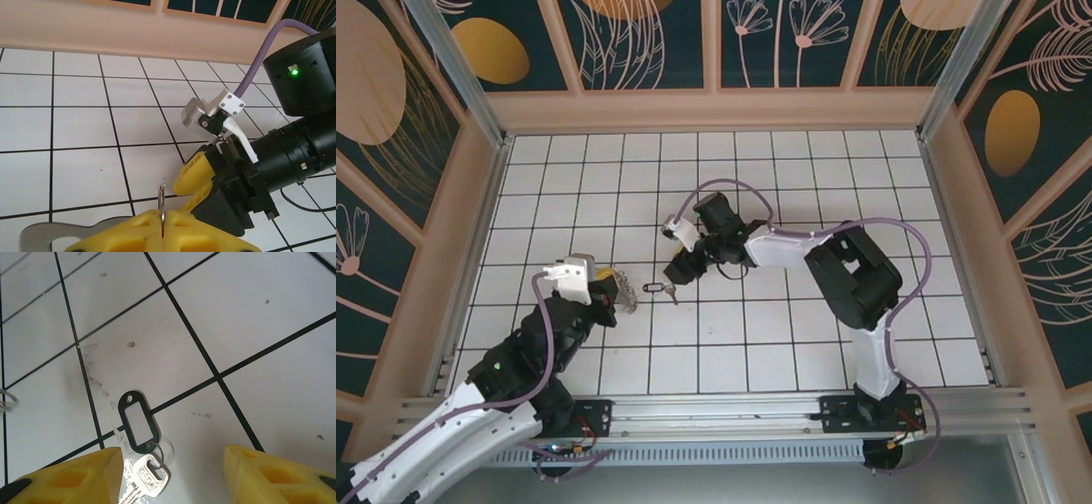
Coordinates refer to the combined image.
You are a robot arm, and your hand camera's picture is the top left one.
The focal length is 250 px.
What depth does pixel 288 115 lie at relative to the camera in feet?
0.813

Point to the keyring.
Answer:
[162, 200]

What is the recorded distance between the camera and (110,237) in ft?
0.230

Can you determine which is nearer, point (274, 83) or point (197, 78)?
point (274, 83)

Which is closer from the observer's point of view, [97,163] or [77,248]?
[77,248]

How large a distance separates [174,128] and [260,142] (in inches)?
8.66

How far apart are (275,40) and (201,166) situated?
65.1cm

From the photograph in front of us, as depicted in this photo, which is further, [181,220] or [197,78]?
[197,78]

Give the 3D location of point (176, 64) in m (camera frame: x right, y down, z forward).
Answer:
(0.022, -0.159, 0.653)

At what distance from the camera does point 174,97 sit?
1.761 ft

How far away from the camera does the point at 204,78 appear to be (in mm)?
633

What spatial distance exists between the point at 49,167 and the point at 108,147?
0.297ft

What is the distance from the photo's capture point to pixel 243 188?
232 millimetres

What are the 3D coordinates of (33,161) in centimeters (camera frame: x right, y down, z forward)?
(-18.7, 4.8, 33.5)

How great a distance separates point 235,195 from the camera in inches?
9.25

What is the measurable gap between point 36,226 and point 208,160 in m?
0.212

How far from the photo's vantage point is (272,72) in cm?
23.4

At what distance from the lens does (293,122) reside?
10.02 inches
